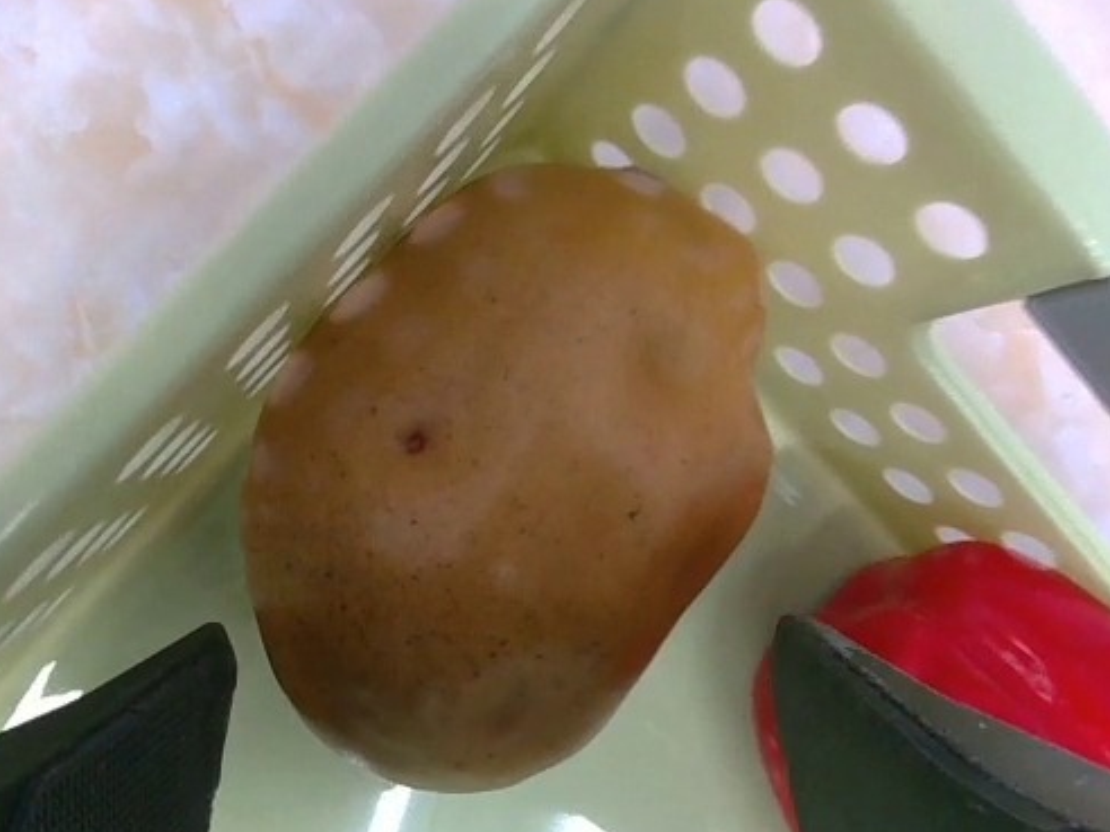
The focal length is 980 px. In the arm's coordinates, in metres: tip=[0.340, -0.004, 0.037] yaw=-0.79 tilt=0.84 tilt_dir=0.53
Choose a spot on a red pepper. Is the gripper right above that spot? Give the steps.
Red pepper: pixel (966, 616)
Where the gripper would land: (507, 643)
Error right in the image ≈ 0.074 m
Error up in the image ≈ 0.003 m
Image right, in the arm's axes = (cos(yaw), sin(yaw)) = (cos(-0.79), sin(-0.79)) = (0.704, -0.710)
Image up, in the arm's axes = (-sin(yaw), cos(yaw)) = (0.710, 0.704)
Move = error right × image right + error up × image up = 0.074 × (0.704, -0.710) + 0.003 × (0.710, 0.704) = (0.054, -0.050) m
Target = tip + move = (0.340, -0.004) + (0.054, -0.050) = (0.394, -0.054) m
Length of the move = √(0.054² + (-0.050)²) = 0.074 m
Lined up (within 0.02 m)? 0.074 ≥ 0.02, so no
